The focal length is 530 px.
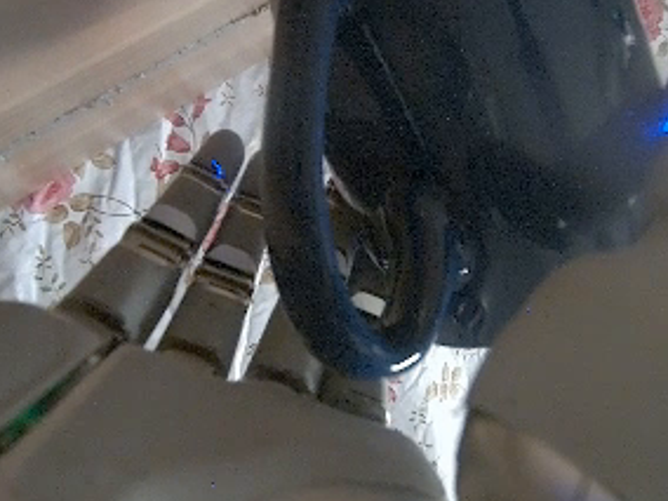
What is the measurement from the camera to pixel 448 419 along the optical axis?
667mm

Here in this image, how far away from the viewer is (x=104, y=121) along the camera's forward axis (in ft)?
1.200

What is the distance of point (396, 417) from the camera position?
25.31 inches

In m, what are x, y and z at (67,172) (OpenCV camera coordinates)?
(-0.253, -0.068, 0.502)

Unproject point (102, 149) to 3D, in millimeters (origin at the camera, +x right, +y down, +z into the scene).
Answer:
(-217, -88, 498)

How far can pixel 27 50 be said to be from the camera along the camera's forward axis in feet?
0.554

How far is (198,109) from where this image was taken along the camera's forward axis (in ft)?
1.779

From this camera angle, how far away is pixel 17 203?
19.87 inches

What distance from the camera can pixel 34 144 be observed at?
307 mm

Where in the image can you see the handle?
(299, 170)

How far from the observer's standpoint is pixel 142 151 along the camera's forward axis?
1.750 ft
